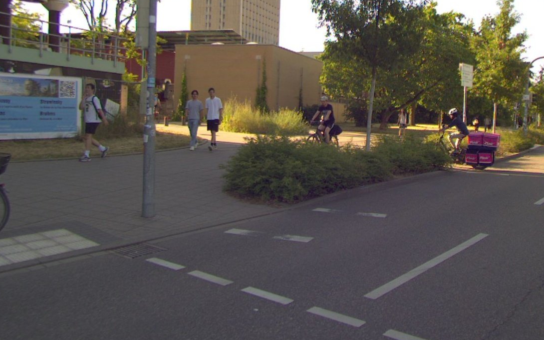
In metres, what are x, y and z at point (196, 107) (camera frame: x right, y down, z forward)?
(-2.29, -1.88, 15.56)

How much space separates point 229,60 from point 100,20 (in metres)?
12.1

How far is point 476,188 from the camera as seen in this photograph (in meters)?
10.2

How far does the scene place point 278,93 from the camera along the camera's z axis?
36733 millimetres

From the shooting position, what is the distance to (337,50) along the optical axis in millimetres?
12260

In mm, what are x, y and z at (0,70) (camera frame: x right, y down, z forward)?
(-7115, -2559, 13760)

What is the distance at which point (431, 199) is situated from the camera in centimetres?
879

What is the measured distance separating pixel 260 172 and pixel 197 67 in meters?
30.8

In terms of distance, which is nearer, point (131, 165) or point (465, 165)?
point (131, 165)

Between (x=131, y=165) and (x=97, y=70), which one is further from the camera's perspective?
(x=97, y=70)

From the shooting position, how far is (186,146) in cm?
1583

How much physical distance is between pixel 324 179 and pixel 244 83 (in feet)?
92.5

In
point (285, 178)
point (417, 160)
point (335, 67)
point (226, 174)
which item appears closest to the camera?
point (285, 178)

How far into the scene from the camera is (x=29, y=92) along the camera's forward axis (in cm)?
1442

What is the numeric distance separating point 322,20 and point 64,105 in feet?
27.2

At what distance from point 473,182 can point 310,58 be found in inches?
1291

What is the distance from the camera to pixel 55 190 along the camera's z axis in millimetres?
8582

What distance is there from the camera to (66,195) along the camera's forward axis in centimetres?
827

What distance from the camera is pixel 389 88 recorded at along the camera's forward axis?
94.6 feet

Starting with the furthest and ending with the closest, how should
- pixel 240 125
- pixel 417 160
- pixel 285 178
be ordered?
pixel 240 125 → pixel 417 160 → pixel 285 178

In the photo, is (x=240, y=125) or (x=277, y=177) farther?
(x=240, y=125)

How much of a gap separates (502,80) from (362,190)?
13.8 m

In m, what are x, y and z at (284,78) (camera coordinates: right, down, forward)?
(0.98, -6.77, 37.71)
